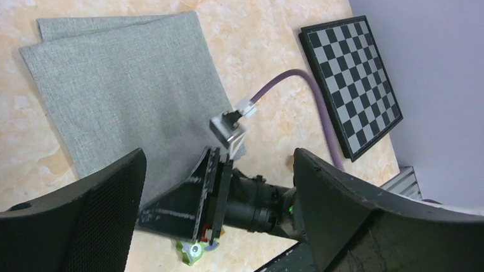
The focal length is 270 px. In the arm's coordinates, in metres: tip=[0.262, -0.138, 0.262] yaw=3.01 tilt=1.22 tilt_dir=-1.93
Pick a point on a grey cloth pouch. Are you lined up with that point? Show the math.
Grey cloth pouch: at (123, 69)
Where the gripper would land if lowered vertically: (118, 180)
Offset right in the image ≈ -0.011 m
Offset up in the image ≈ 0.152 m
Image right, in the arm's axes = (cos(yaw), sin(yaw)) = (cos(3.01), sin(3.01)) = (-0.991, 0.131)
Image up, in the arm's axes = (-sin(yaw), cos(yaw)) = (-0.131, -0.991)
Move = offset right × image right + offset up × image up = -0.011 × (-0.991, 0.131) + 0.152 × (-0.131, -0.991) = (-0.009, -0.152) m
Target = tip + move = (0.262, -0.138) + (-0.009, -0.152) = (0.253, -0.290) m
Length of the move = √((-0.009)² + (-0.152)²) = 0.152 m
Lined up (within 0.02 m)? 0.152 ≥ 0.02, so no
